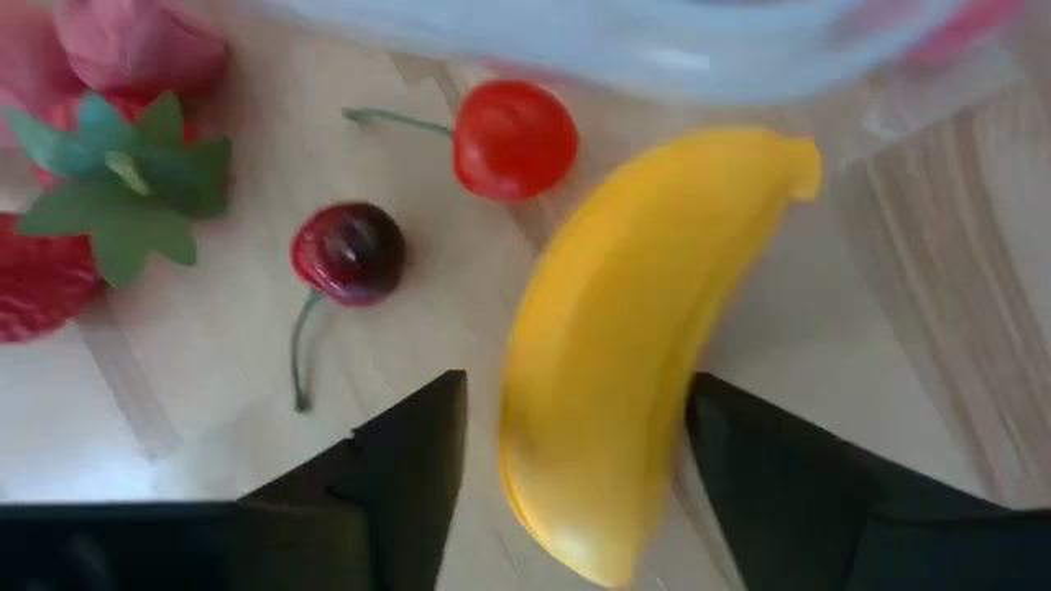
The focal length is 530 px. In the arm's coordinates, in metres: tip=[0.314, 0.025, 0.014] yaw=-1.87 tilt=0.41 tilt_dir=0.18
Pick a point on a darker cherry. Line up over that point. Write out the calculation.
Darker cherry: at (348, 251)
Spot straight below the gripper: (579, 392)
Error right in the image ≈ -0.046 m
Error up in the image ≈ 0.030 m
Image right, in the arm's axes = (cos(yaw), sin(yaw)) = (cos(-1.87), sin(-1.87)) = (-0.295, -0.956)
Image up, in the arm's axes = (-sin(yaw), cos(yaw)) = (0.956, -0.295)
Move = error right × image right + error up × image up = -0.046 × (-0.295, -0.956) + 0.030 × (0.956, -0.295) = (0.042, 0.035) m
Target = tip + move = (0.314, 0.025) + (0.042, 0.035) = (0.356, 0.060) m
Length of the move = √(0.042² + 0.035²) = 0.055 m
Lined up before the move (within 0.02 m)? 0.055 ≥ 0.02, so no
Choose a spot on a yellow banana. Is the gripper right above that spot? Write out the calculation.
Yellow banana: at (633, 335)
Spot straight below the gripper: (579, 392)
Error right in the image ≈ 0.012 m
Error up in the image ≈ 0.013 m
Image right, in the arm's axes = (cos(yaw), sin(yaw)) = (cos(-1.87), sin(-1.87)) = (-0.295, -0.956)
Image up, in the arm's axes = (-sin(yaw), cos(yaw)) = (0.956, -0.295)
Move = error right × image right + error up × image up = 0.012 × (-0.295, -0.956) + 0.013 × (0.956, -0.295) = (0.009, -0.015) m
Target = tip + move = (0.314, 0.025) + (0.009, -0.015) = (0.323, 0.010) m
Length of the move = √(0.009² + (-0.015)²) = 0.017 m
Lined up (within 0.02 m)? 0.017 < 0.02, so yes
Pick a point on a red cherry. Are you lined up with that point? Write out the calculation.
Red cherry: at (514, 138)
Spot straight below the gripper: (579, 392)
Error right in the image ≈ -0.010 m
Error up in the image ≈ 0.050 m
Image right, in the arm's axes = (cos(yaw), sin(yaw)) = (cos(-1.87), sin(-1.87)) = (-0.295, -0.956)
Image up, in the arm's axes = (-sin(yaw), cos(yaw)) = (0.956, -0.295)
Move = error right × image right + error up × image up = -0.010 × (-0.295, -0.956) + 0.050 × (0.956, -0.295) = (0.051, -0.005) m
Target = tip + move = (0.314, 0.025) + (0.051, -0.005) = (0.365, 0.020) m
Length of the move = √(0.051² + (-0.005)²) = 0.051 m
Lined up (within 0.02 m)? 0.051 ≥ 0.02, so no
